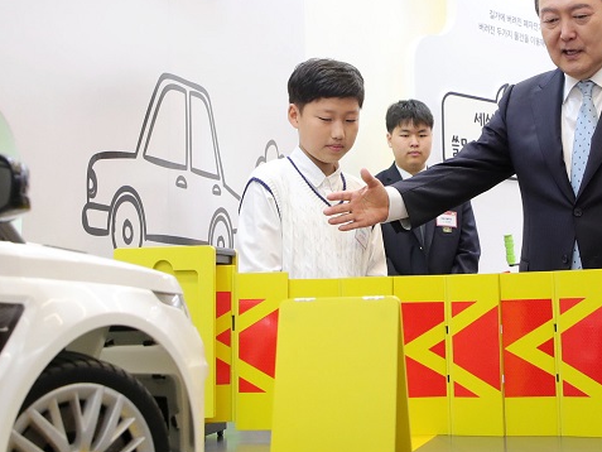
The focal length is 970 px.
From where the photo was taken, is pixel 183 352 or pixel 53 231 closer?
pixel 183 352

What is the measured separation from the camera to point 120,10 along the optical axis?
2.75 meters

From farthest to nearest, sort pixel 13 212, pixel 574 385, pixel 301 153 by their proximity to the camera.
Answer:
1. pixel 301 153
2. pixel 574 385
3. pixel 13 212

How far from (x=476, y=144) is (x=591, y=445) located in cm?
99

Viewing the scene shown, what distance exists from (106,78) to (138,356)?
154 centimetres

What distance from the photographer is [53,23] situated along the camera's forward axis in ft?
7.92

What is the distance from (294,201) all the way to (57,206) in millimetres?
606

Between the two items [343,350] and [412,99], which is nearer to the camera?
[343,350]

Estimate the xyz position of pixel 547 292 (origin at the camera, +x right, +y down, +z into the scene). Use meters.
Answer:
(0.44, 0.12, 1.72)

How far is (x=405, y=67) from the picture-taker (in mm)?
4629

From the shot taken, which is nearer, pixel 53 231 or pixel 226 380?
pixel 226 380

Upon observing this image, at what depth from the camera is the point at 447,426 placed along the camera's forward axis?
177cm

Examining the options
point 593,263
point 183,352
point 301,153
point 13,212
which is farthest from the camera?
point 301,153

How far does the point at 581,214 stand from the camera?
2083 millimetres

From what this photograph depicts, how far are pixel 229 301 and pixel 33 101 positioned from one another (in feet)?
2.55

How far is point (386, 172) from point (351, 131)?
1.22m

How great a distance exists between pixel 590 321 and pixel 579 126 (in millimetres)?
619

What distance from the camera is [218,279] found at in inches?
75.5

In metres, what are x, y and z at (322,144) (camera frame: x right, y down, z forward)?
(0.06, -0.22, 2.66)

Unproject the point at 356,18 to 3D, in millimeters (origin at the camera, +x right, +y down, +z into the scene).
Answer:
(268, -1003, 4662)

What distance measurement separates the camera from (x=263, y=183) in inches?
101

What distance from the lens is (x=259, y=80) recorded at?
3868mm

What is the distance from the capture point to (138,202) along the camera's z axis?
2.82 m
